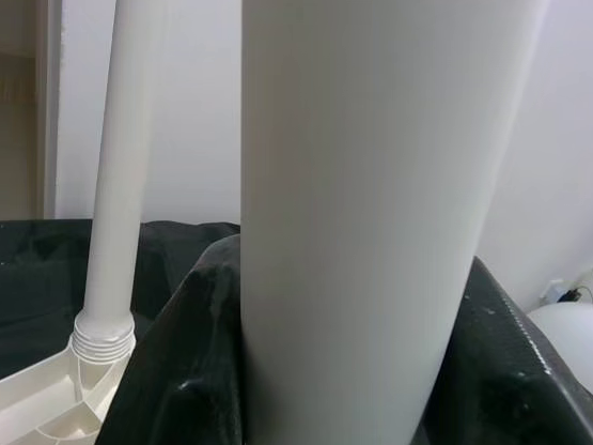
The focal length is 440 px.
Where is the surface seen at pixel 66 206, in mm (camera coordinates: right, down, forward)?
(-302, -20, 558)

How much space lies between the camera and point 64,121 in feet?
1.70

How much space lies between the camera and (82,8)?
1.564 feet

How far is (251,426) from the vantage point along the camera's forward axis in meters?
0.07

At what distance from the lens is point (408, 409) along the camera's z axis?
62 mm

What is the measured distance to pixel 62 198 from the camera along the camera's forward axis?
0.55 metres

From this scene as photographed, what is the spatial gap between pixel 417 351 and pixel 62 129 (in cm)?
56.8

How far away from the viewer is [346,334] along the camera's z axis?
5.5 centimetres

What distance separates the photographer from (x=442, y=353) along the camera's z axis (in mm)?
61

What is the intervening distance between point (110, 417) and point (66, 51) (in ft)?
1.79

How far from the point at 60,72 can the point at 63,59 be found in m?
0.01

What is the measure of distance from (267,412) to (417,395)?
0.02 m

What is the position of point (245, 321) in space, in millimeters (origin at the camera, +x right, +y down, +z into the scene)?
(-7, 14, 63)

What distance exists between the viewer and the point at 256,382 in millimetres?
63

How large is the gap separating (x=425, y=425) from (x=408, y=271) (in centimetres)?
3.2

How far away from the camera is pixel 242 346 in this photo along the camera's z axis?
0.06m

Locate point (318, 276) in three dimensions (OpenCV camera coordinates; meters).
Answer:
(0.003, 0.007, 0.054)
